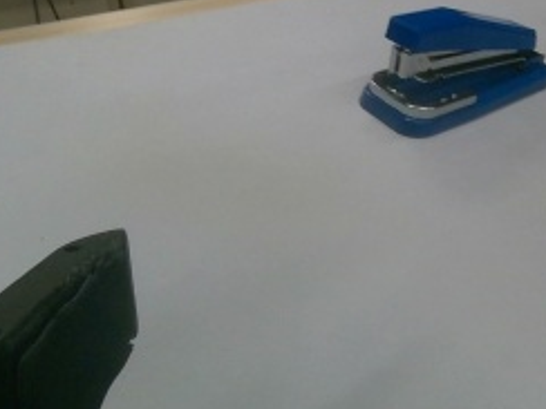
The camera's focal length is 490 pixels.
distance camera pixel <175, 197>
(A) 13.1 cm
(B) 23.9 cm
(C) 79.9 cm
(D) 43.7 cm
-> B
